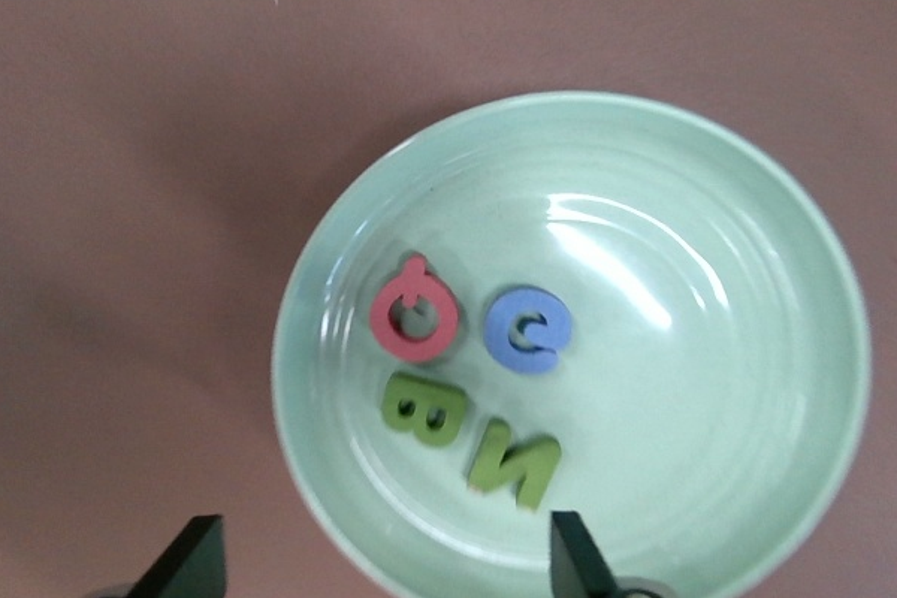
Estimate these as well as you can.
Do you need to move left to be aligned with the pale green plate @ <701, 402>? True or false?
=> false
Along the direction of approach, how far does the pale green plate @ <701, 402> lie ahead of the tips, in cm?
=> 4.4
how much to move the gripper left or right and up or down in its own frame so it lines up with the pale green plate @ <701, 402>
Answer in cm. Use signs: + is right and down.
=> (11.0, -2.3)
